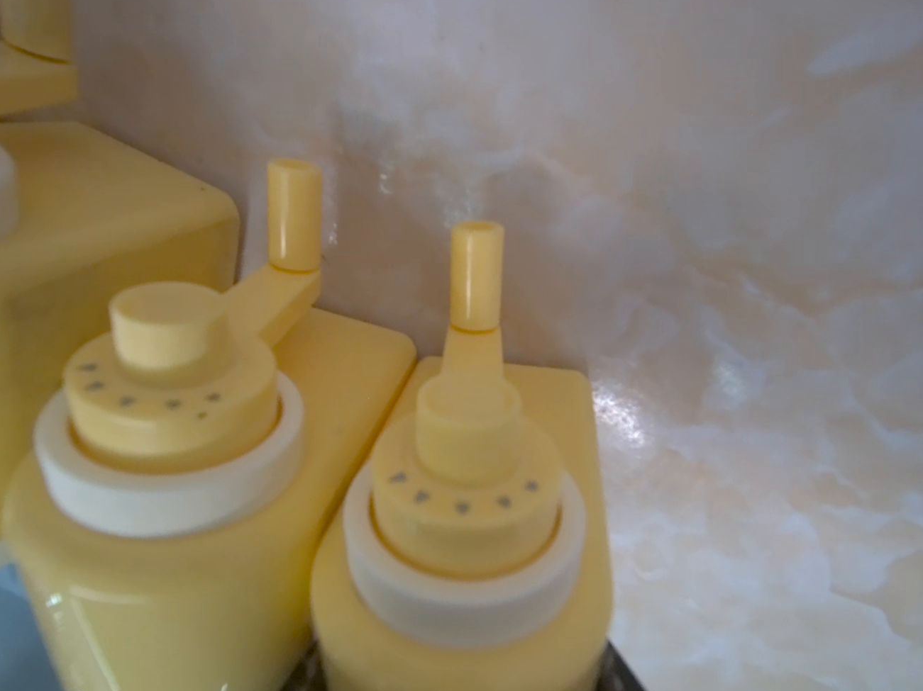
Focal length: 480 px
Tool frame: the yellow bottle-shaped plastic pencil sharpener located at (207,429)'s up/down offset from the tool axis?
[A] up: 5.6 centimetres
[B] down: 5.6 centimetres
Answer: A
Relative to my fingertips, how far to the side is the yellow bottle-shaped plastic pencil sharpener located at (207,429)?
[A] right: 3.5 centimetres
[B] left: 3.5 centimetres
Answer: B
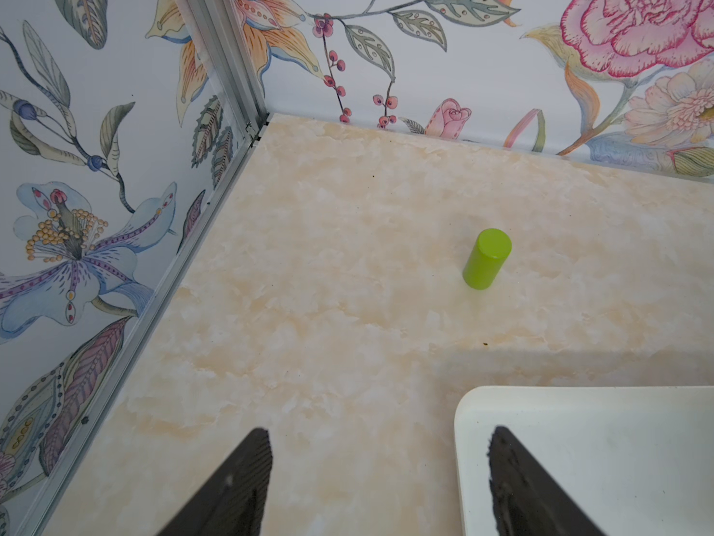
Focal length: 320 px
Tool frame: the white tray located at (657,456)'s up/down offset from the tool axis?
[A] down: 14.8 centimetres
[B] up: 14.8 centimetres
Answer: A
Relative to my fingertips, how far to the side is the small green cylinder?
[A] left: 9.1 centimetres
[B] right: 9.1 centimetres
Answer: B
